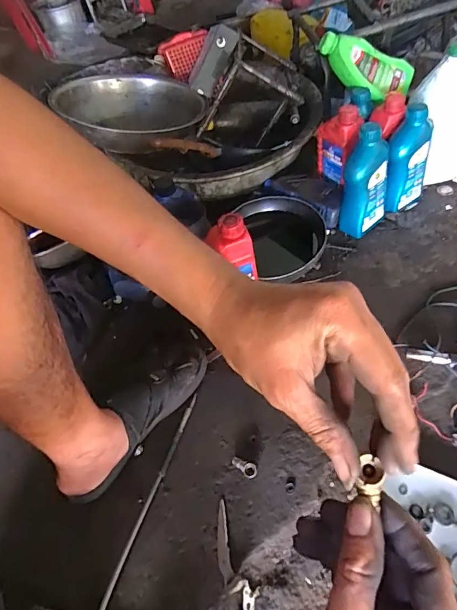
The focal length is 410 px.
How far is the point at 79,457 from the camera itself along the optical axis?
602mm

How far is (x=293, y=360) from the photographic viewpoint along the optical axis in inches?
9.83

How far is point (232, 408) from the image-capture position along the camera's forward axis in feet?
2.34

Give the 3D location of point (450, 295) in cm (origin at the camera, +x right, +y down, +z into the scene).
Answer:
(42.4, -2.1, 74.7)

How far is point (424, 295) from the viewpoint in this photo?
0.77 m

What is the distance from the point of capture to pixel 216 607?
1.864 feet

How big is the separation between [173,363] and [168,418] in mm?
89

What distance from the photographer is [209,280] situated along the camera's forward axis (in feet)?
0.90

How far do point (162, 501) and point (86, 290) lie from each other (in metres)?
0.43

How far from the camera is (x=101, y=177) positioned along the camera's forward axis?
29.2 cm

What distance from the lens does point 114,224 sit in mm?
281

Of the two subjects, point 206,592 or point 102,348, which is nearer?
point 206,592

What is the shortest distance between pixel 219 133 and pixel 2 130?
2.772ft

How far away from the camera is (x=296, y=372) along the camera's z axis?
252 millimetres

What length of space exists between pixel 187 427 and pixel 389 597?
18.99 inches

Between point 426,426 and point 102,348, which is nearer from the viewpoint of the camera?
point 426,426

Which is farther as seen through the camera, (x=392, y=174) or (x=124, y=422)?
(x=392, y=174)

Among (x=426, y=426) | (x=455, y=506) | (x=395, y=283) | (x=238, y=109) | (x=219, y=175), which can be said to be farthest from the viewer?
(x=238, y=109)

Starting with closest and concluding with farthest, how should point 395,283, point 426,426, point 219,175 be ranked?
point 426,426 → point 395,283 → point 219,175

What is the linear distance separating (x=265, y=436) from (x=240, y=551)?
0.15 metres

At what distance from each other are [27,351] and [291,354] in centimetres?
25.2

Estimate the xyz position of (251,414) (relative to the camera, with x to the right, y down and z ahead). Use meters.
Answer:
(0.041, 0.173, 0.702)

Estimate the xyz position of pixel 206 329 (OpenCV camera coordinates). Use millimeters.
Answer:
(-13, 14, 282)
